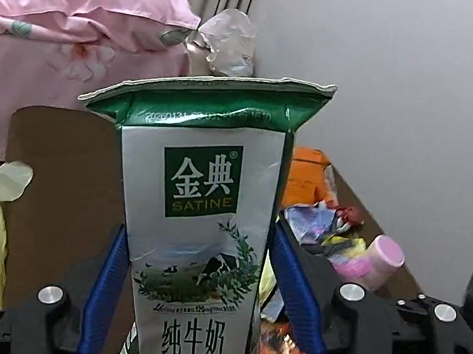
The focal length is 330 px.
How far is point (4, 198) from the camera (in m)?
0.285
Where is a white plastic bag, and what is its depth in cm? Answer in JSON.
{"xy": [229, 34], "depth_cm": 186.2}
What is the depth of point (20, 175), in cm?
31.4
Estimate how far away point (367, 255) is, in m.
0.346
